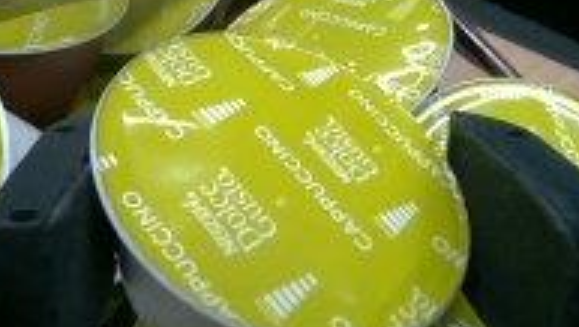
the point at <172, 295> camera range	2.6 inches
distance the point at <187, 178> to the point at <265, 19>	3.1 inches
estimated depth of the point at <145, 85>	3.1 inches
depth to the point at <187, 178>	2.9 inches
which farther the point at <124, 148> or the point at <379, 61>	the point at <379, 61>
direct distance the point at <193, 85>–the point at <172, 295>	1.1 inches
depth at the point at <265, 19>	5.7 inches
